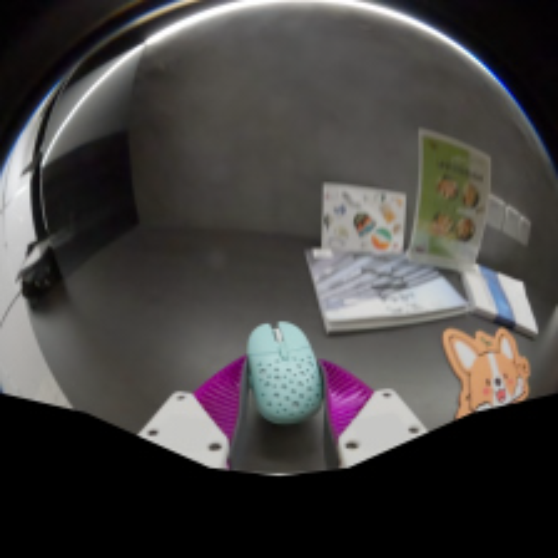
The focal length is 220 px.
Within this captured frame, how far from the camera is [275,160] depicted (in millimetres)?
491

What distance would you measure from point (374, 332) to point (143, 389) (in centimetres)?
32.5

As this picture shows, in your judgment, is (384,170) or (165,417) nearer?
(165,417)

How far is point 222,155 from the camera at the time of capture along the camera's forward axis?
513 millimetres

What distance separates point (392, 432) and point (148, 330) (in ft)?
1.115

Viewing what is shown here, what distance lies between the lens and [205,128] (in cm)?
47.7

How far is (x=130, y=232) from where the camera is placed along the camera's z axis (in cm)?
67.7

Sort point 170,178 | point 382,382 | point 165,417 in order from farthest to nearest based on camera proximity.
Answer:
point 170,178 > point 382,382 > point 165,417

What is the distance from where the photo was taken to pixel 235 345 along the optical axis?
0.906 feet

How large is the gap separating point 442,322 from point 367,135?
43.0cm

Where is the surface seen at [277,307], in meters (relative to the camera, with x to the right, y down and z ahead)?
(-0.003, 0.046, 0.341)

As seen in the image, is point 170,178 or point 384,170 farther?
point 170,178

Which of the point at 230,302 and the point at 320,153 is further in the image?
the point at 320,153

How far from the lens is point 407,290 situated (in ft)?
1.154

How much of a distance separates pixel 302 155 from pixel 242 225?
10.30 inches

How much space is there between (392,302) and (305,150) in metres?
0.393

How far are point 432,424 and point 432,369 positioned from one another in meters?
0.086

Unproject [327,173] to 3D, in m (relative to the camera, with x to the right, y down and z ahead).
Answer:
(0.117, -0.255, 0.476)

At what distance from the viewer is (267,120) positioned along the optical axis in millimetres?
436

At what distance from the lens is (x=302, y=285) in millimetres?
390

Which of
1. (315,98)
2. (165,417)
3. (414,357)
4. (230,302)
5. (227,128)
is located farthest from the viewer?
(227,128)

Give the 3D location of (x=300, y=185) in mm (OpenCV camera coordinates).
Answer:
(52, -233, 512)

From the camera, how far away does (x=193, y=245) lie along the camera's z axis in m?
0.541
